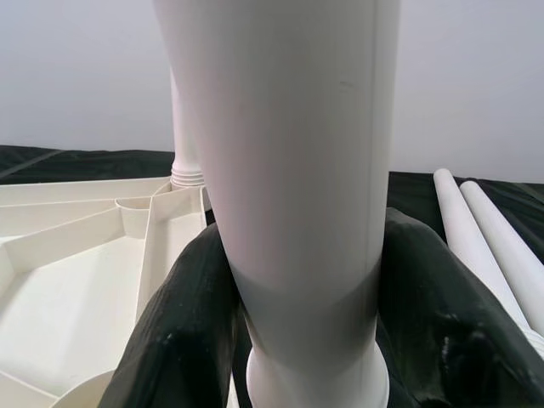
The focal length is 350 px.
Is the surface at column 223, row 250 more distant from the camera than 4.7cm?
Yes
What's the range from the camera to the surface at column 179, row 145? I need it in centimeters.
39.9
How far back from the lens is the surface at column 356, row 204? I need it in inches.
2.4
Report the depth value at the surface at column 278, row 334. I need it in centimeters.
7.5
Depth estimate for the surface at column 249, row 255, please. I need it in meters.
0.066
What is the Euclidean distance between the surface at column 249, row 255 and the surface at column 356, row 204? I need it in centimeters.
2.2
